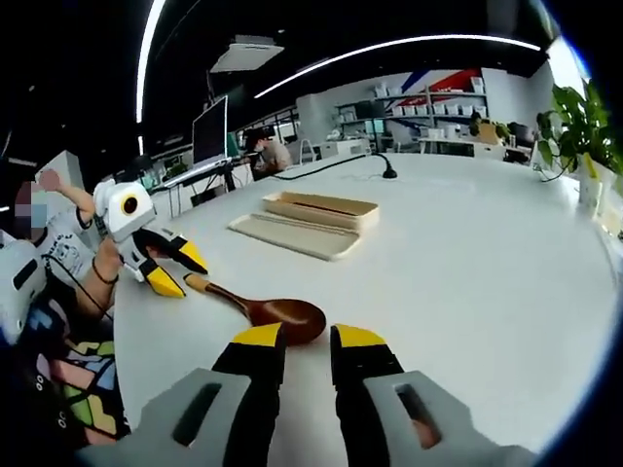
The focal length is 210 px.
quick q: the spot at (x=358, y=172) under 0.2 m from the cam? no
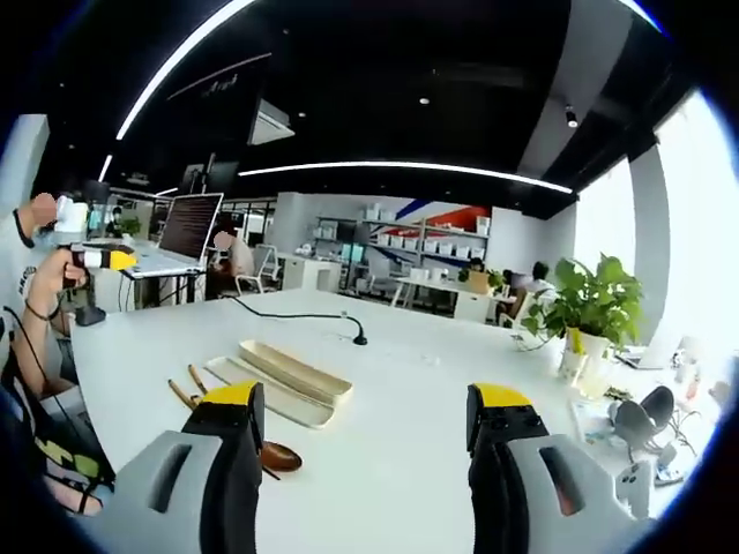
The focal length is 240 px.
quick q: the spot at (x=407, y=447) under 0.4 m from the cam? yes
